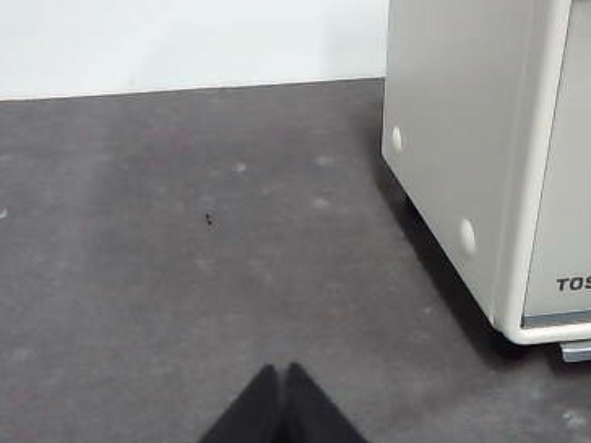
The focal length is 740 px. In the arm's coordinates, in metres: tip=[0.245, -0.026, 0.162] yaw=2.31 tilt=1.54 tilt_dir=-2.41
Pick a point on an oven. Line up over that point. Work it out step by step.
Oven: at (465, 60)
Spot straight below the gripper: below the picture
Error right in the picture ≈ 0.081 m
Error up in the picture ≈ 0.230 m
Picture right, in the arm's axes = (cos(yaw), sin(yaw)) = (cos(2.31), sin(2.31)) = (-0.674, 0.739)
Picture up, in the arm's axes = (-sin(yaw), cos(yaw)) = (-0.739, -0.674)
Move = error right * picture right + error up * picture up = 0.081 * (-0.674, 0.739) + 0.230 * (-0.739, -0.674) = (-0.225, -0.095) m
Target = tip + move = (0.245, -0.026) + (-0.225, -0.095) = (0.020, -0.121) m
Distance to move = sqrt((-0.225)^2 + (-0.095)^2) = 0.244 m
Lined up before the move (within 0.02 m)? 0.244 >= 0.02, so no
